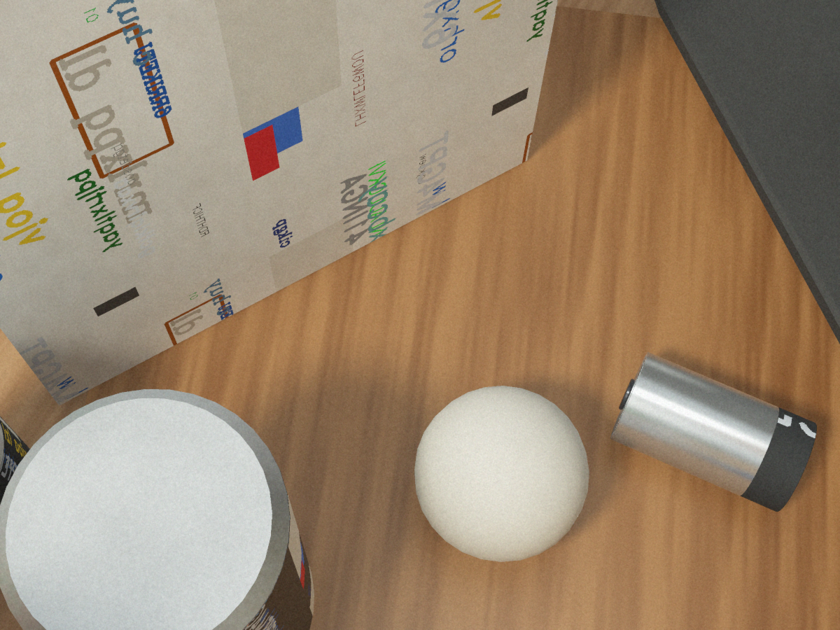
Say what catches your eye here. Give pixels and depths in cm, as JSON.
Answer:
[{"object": "battery", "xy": [715, 432], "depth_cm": 39.3}]

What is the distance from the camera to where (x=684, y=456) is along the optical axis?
0.398 m

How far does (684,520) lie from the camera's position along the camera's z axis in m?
0.413

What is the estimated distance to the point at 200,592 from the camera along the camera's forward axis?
0.955 feet

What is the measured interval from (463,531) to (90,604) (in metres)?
0.123

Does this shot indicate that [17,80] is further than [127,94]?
No

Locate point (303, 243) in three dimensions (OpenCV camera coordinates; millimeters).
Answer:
(-41, -25, 424)

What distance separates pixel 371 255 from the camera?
45.2cm

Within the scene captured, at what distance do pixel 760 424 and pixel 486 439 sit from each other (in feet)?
0.315

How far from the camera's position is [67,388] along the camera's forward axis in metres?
0.417

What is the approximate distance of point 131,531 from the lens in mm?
297

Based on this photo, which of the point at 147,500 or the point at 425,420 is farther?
the point at 425,420

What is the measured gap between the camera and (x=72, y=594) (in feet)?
0.952

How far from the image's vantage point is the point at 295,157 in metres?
0.373

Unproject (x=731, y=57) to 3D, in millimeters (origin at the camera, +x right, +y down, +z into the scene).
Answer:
(125, -104, 481)

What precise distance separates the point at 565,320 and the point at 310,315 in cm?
9.5

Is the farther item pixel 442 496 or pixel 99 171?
pixel 442 496

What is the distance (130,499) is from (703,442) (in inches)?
7.52
